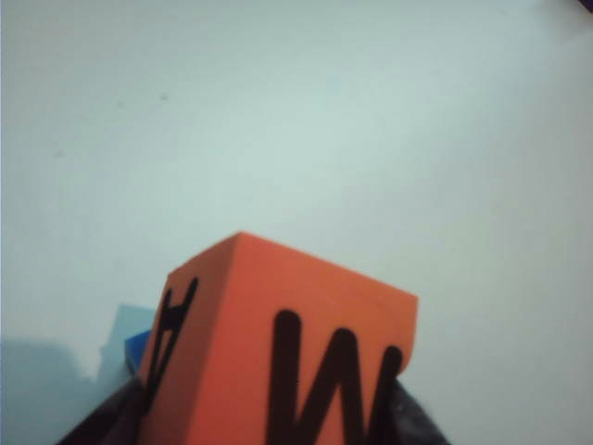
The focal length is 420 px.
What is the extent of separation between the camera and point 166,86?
0.230 metres

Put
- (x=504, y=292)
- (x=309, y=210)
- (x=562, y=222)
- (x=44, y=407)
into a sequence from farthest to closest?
(x=562, y=222)
(x=504, y=292)
(x=309, y=210)
(x=44, y=407)

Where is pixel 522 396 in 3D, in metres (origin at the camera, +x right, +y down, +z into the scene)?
(0.121, 0.096, 0.234)

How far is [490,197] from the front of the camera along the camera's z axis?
289 mm

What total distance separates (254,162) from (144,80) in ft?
0.239

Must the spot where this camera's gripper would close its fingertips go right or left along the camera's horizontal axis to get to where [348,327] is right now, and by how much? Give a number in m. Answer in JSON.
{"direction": "right", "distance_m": 0.019}

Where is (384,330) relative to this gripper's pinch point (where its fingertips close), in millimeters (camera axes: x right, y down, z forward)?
(27, -13, 1)

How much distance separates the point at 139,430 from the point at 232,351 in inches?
1.26

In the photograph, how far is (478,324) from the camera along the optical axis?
0.796 feet

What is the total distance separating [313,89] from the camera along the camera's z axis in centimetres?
26.9

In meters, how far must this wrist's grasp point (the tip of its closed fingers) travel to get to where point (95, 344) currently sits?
0.106

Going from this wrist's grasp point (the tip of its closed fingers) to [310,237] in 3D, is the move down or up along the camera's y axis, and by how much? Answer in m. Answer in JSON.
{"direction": "up", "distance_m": 0.030}

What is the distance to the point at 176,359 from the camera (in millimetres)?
88

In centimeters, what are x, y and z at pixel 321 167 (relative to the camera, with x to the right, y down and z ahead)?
(1.0, -3.3, 24.7)

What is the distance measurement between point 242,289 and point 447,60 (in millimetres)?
314

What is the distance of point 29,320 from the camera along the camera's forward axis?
16.5cm

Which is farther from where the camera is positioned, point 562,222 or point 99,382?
point 562,222

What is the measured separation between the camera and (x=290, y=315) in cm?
8.6

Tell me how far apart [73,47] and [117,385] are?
17.0cm

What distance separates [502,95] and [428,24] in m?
0.084

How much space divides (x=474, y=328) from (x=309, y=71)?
0.614 feet

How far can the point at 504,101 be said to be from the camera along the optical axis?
34.0cm

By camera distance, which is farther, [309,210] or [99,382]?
[309,210]

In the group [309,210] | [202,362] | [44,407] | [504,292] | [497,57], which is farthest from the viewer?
[497,57]

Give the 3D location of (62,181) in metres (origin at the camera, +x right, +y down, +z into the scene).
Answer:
(-0.109, -0.019, 0.191)

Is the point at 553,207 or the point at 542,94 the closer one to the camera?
the point at 553,207

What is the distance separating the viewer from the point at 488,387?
22.8cm
